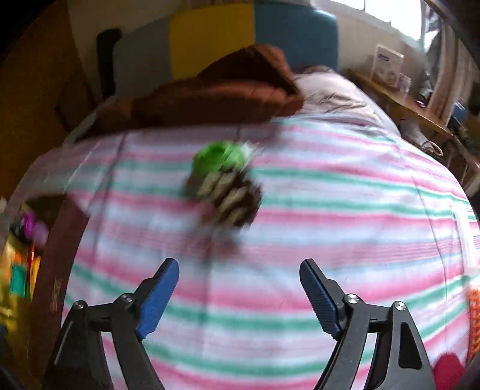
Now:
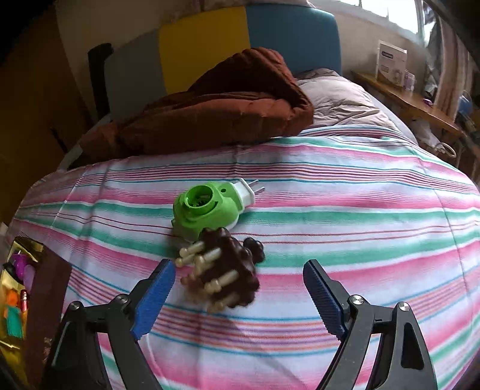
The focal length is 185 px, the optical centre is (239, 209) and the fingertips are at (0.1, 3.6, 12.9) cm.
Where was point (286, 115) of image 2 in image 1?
[282, 101]
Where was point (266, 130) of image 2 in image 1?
[266, 113]
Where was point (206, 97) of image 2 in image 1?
[216, 82]
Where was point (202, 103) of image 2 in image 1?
[213, 87]
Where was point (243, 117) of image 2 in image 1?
[247, 101]
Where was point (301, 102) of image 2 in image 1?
[294, 91]
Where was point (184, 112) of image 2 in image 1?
[199, 92]
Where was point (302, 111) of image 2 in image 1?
[295, 99]
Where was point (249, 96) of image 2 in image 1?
[252, 84]
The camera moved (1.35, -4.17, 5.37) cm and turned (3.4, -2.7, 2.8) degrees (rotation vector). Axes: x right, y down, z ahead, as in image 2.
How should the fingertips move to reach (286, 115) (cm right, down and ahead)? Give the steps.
Match in image 1: (282, 101)
Lens distortion: too large to triangulate
Estimated depth ≈ 20.3 cm
Right of the camera ≈ 5.9 cm
Down from the camera ≈ -11.8 cm
From the fingertips = (right, down, depth) - fingertips = (5.9, -11.8, 20.3) - (0.1, 3.6, 12.9) = (5.8, -15.4, 7.4) cm
Would closing now pinch that exact spot? no
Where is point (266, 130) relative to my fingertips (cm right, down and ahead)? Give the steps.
Match in image 1: (266, 113)
Lens distortion: too large to triangulate
Estimated depth ≈ 21.9 cm
Right of the camera ≈ 3.6 cm
Down from the camera ≈ -10.1 cm
From the fingertips = (right, down, depth) - fingertips = (3.6, -10.1, 21.9) - (0.1, 3.6, 12.9) = (3.5, -13.7, 9.0) cm
Would closing now pinch that exact spot? no
